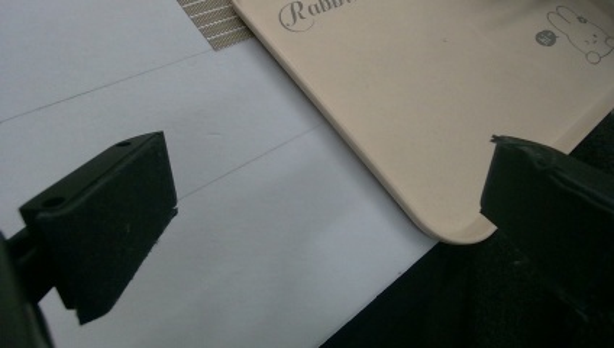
<question>What distance separates pixel <290, 216> from the camera?</question>
<answer>18.4 cm</answer>
<question>Give me the range from the camera to pixel <290, 251>.</question>
<answer>17.5 cm</answer>
<question>Which of pixel <160, 261> and pixel <509, 174> is the camera farther from?</question>
<answer>Pixel <160, 261></answer>
<question>What distance separates pixel <559, 187> from the camera?</question>
<answer>6.4 cm</answer>
<question>What is the distance between the camera and pixel <274, 244>?</question>
<answer>17.5 cm</answer>
<question>Depth to pixel <222, 331>, please.</question>
<answer>15.1 cm</answer>
